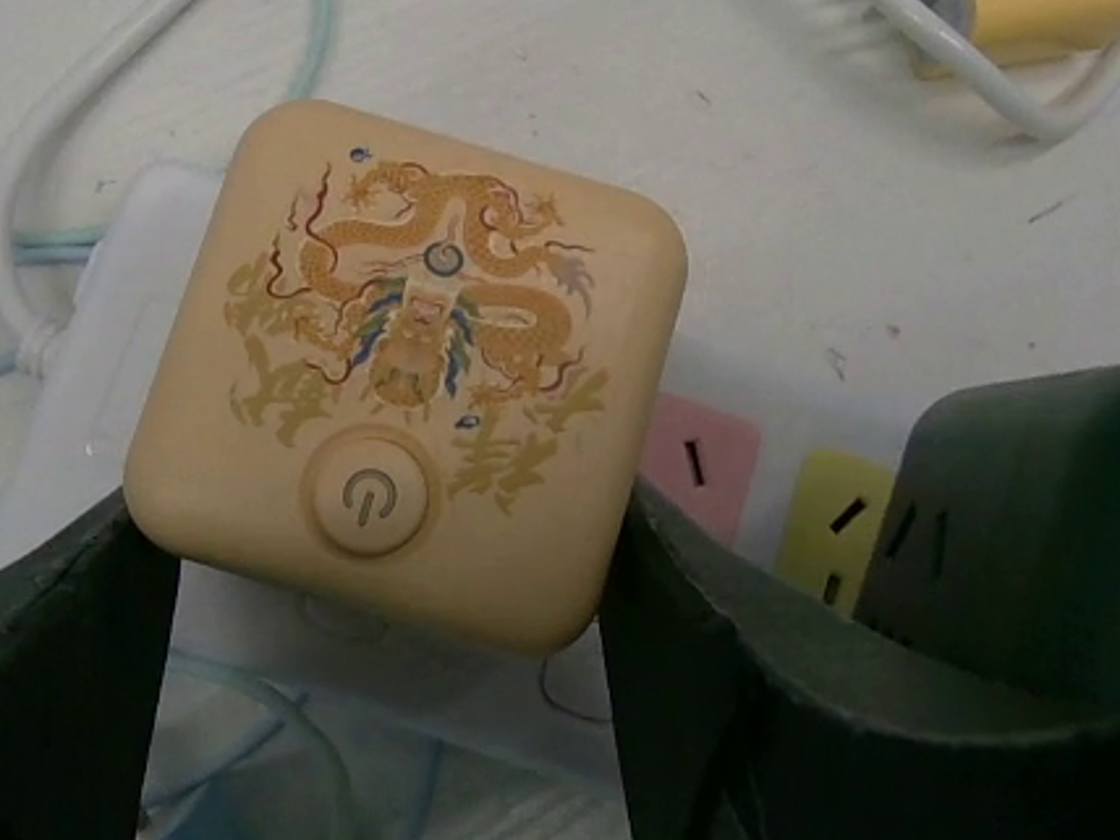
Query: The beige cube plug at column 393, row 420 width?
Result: ~53 mm
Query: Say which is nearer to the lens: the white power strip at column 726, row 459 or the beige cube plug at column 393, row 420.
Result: the beige cube plug
